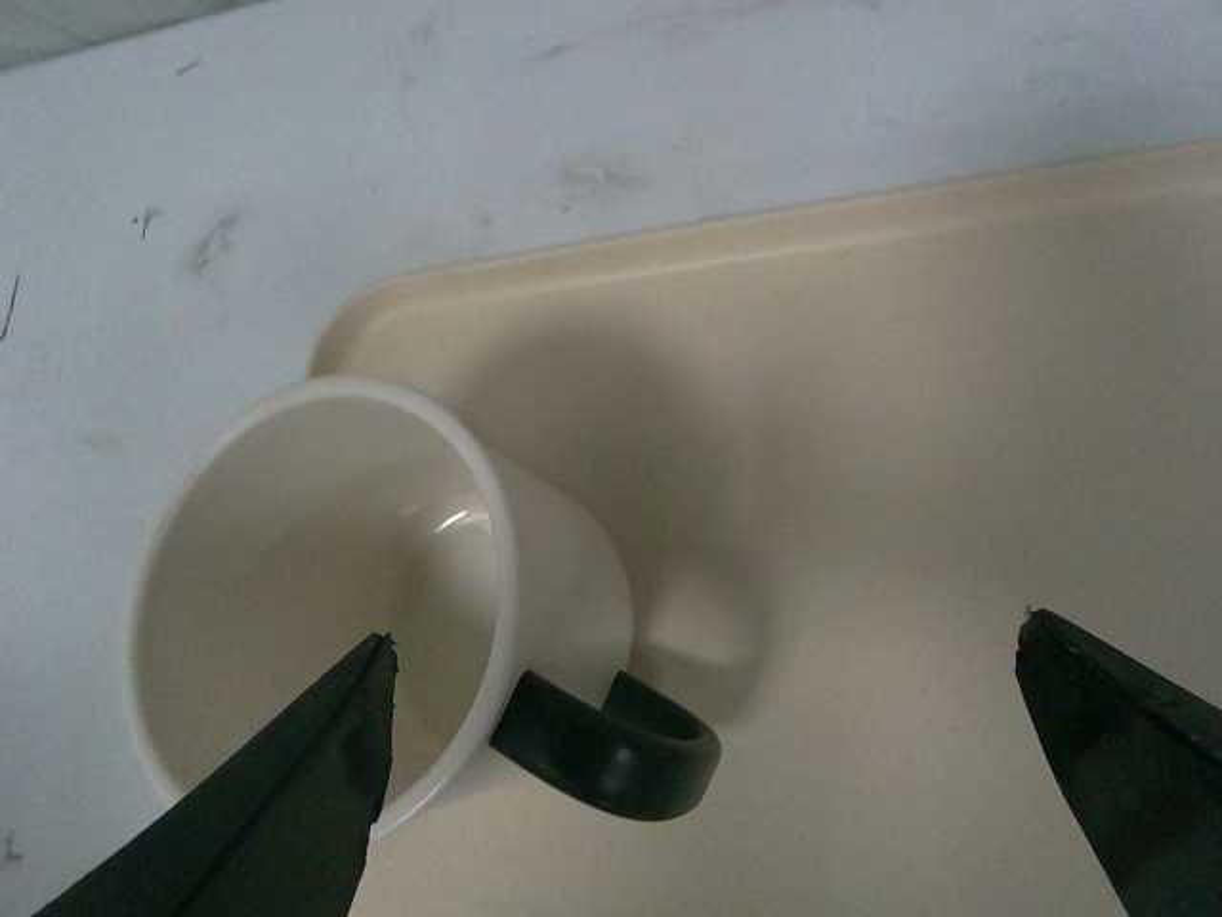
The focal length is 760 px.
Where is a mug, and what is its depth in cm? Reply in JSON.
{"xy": [350, 514], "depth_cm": 20.5}
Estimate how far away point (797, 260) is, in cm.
22.2
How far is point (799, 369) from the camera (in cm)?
21.3
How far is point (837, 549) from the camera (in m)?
0.197
